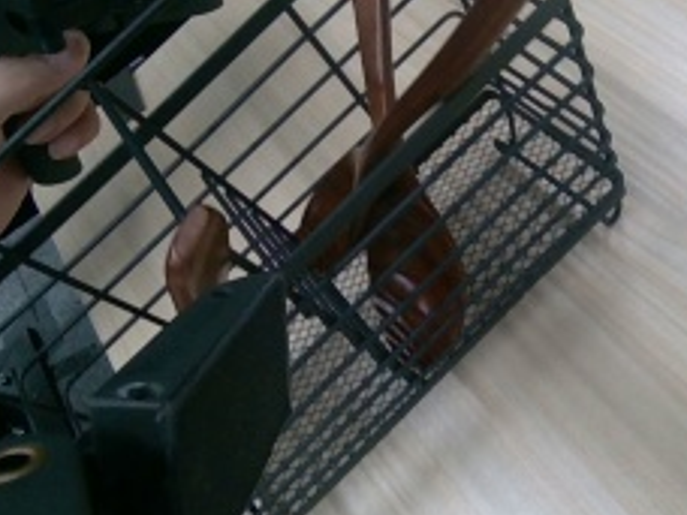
<question>Could you check which is nearer to the camera, the spoons located at (417, 269) or the surface at (155, 266)?</question>
<answer>the spoons located at (417, 269)</answer>
<question>Kindly provide the distance between the surface at (155, 266) and the spoons located at (417, 269).</question>
<answer>19.9 cm</answer>
<question>What's the z-distance of the surface at (284, 471) from the camera?</question>
<answer>24.8 cm</answer>
<question>From this vantage point, how far off is the surface at (149, 480)?</question>
<answer>6.8 cm</answer>
<question>In this picture, how far from the camera is the surface at (420, 88)?</question>
<answer>15.7 cm</answer>
